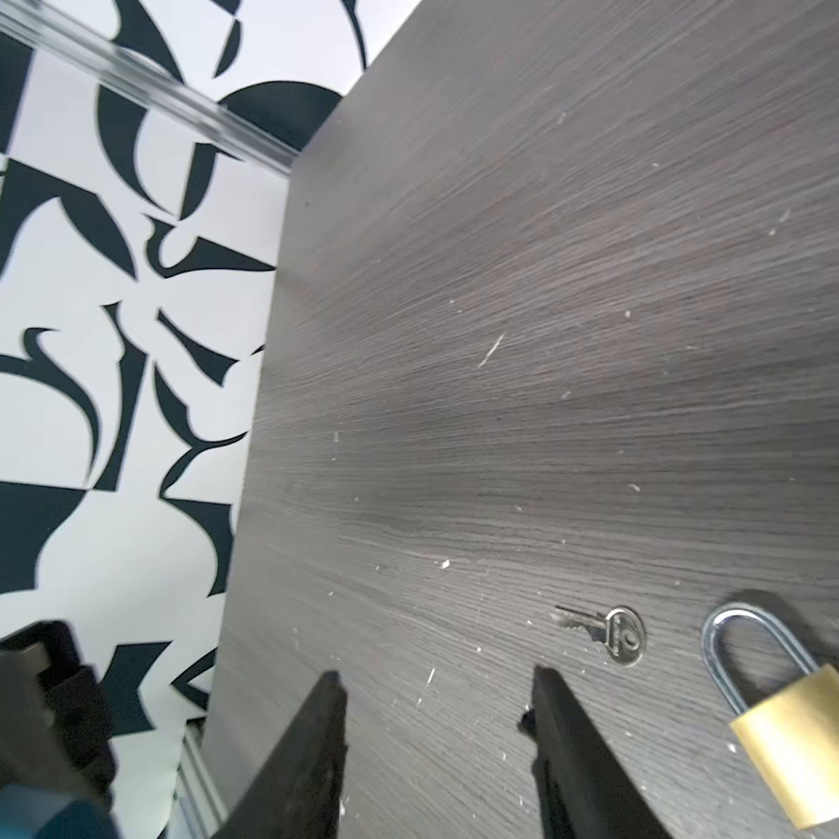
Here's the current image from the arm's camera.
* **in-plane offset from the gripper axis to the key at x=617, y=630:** 2.8 inches right; 2.5 inches down.
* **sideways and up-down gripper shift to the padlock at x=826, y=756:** 4.1 inches right; 1.7 inches down.
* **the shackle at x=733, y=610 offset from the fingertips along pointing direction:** 1.9 inches.
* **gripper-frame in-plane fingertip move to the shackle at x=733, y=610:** 3.8 inches right; 1.3 inches down.
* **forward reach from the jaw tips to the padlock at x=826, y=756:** 0.5 inches.
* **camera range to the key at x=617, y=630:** 7.2 inches.
